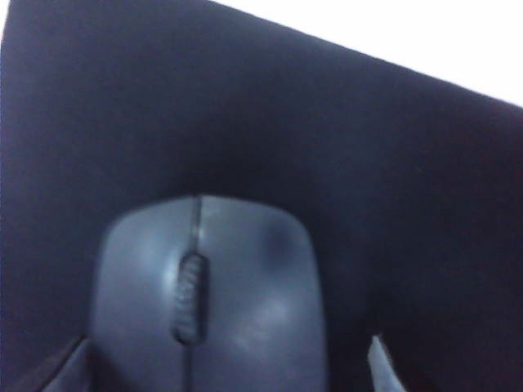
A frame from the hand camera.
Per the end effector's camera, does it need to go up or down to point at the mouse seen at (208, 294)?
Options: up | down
up
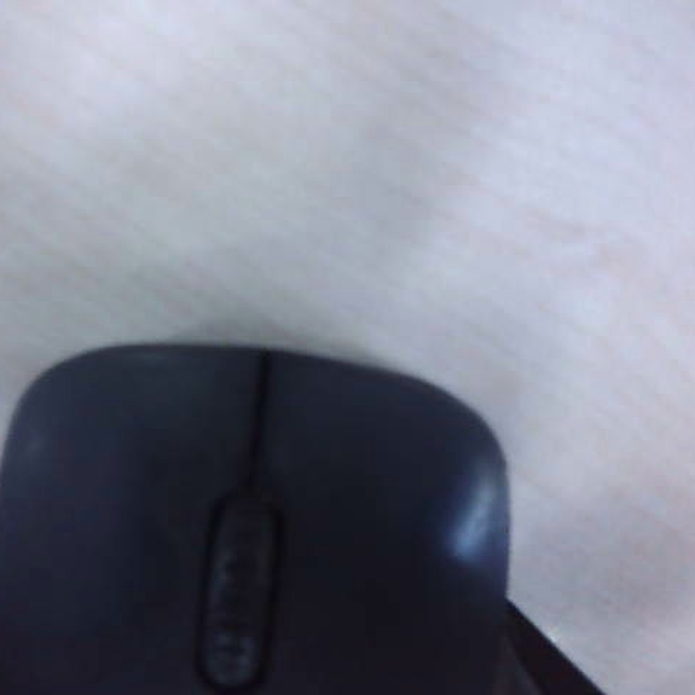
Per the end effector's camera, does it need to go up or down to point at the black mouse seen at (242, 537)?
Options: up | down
up
